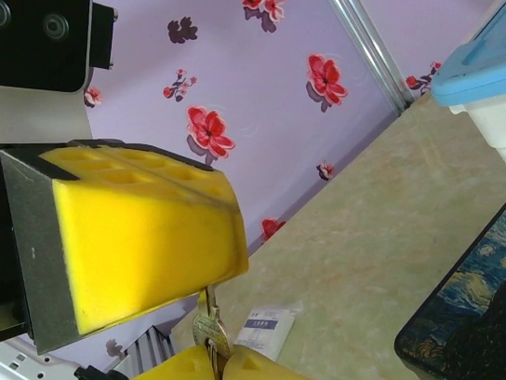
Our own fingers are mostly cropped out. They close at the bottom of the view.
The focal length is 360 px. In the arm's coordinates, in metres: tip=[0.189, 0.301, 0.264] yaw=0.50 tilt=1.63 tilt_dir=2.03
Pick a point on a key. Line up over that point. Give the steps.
Key: at (210, 332)
Where the gripper would land: (217, 366)
Gap right in the image ≈ 0.006 m
Gap up in the image ≈ -0.002 m
Image right, in the arm's axes = (cos(yaw), sin(yaw)) = (cos(0.50), sin(0.50)) = (0.878, 0.479)
Image up, in the arm's axes = (-sin(yaw), cos(yaw)) = (-0.479, 0.878)
Move = gap right × image right + gap up × image up = 0.006 × (0.878, 0.479) + (-0.002) × (-0.479, 0.878) = (0.006, 0.001) m
New position = tip + move = (0.189, 0.301) + (0.006, 0.001) = (0.195, 0.302) m
Length of the move = √(0.006² + 0.001²) = 0.006 m
Lined up already (within 0.02 m)? 0.006 < 0.02, so yes
